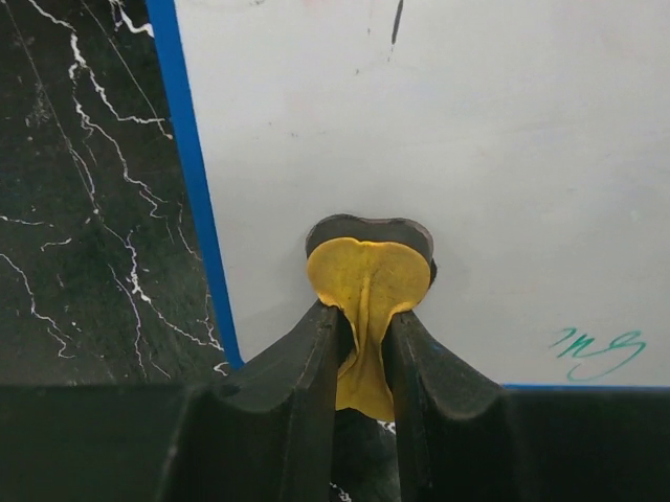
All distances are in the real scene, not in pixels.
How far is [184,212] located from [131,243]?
1.06 inches

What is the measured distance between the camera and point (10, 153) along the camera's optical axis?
0.720ft

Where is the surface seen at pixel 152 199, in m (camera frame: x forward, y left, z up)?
(0.214, 0.083, 0.024)

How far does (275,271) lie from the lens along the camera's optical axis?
14.8 centimetres

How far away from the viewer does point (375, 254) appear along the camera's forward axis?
0.401 feet

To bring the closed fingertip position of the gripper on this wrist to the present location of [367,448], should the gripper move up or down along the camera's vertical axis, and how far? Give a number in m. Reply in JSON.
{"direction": "down", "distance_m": 0.065}

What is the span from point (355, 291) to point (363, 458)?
0.100 meters

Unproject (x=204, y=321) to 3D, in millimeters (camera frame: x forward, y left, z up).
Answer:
(203, 57, -31)

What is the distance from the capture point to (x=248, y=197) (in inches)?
5.26

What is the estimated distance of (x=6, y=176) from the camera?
217 mm

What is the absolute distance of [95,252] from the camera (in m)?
0.210

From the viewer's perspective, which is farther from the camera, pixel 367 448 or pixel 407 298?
pixel 367 448

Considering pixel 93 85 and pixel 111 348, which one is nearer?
pixel 111 348

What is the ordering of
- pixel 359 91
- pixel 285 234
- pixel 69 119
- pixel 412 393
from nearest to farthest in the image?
pixel 412 393 → pixel 359 91 → pixel 285 234 → pixel 69 119

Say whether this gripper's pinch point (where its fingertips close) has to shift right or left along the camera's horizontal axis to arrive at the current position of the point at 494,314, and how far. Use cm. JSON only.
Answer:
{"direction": "right", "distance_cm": 4.8}

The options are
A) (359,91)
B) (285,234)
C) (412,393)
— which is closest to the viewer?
(412,393)

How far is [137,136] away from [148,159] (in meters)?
0.013

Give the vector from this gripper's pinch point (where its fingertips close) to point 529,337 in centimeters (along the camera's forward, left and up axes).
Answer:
(1.4, -6.3, -1.3)

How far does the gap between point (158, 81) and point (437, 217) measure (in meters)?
0.166

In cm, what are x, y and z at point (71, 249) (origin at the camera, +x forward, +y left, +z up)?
(21.0, 11.7, 0.1)

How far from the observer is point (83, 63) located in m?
0.229

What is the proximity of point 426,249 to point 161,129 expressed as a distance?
0.513 feet

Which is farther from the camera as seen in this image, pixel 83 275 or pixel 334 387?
pixel 83 275

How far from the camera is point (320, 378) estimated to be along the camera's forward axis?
0.300 ft

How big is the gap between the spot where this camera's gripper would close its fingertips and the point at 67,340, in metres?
0.136

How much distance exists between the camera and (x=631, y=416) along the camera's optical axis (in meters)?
0.031

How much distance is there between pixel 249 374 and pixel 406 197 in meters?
0.069
